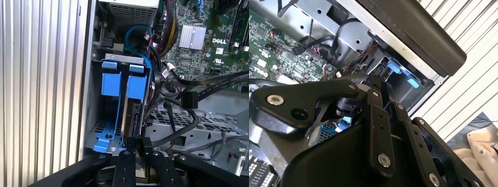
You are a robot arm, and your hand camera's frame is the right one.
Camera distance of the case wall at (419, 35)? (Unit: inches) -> 6.1in
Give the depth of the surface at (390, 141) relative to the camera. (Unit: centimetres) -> 7.6cm
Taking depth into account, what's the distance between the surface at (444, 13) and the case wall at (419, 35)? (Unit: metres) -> 0.204m
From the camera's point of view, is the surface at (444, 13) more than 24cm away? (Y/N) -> Y
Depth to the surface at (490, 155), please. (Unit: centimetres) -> 63.9cm
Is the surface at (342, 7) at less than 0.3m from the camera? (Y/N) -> Y
